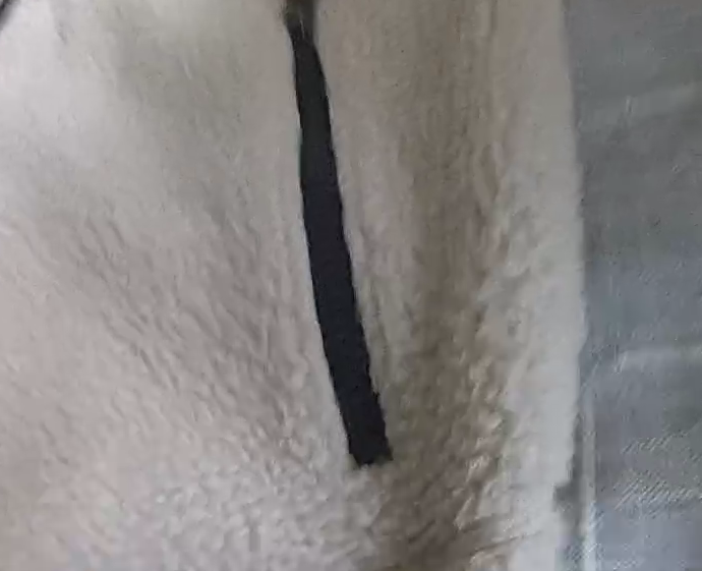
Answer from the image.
[request] Estimate the distance that separates point <123, 243> and point <240, 337>. [centimetres]
[reply] approximately 6.1 centimeters
[request] Quick one: depth of point <123, 243> in centimetres?
[reply] approximately 18.4 centimeters
[request] Now find how far point <683, 516> is from point <116, 99>. [centimetres]
[reply] approximately 23.6 centimeters
[request] How far away does point <384, 91> sit from the point where this was shot in centimetres?
[reply] approximately 17.0 centimeters
[request] Distance from camera to point <116, 99> minus distance to point <683, 516>: what is it in centimetres?
[reply] approximately 11.1 centimeters
[request] Are the camera and point <31, 269> separated by more than 30 centimeters?
[reply] no
[request] the depth at point <557, 125> in centimetres?
[reply] approximately 14.8 centimeters
[request] Depth reading at point <240, 337> in centimetres?
[reply] approximately 15.1 centimeters
